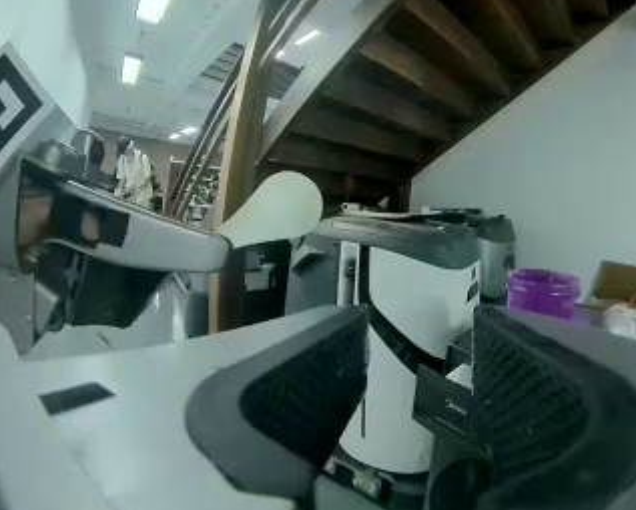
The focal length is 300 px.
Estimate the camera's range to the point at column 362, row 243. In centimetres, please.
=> 99.6 centimetres
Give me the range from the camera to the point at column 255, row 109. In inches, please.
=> 64.3 inches
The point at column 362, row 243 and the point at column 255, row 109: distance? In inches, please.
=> 44.3 inches
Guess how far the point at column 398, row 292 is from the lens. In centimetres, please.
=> 93.4 centimetres
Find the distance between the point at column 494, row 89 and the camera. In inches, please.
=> 58.6 inches
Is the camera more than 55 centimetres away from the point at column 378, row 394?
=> yes
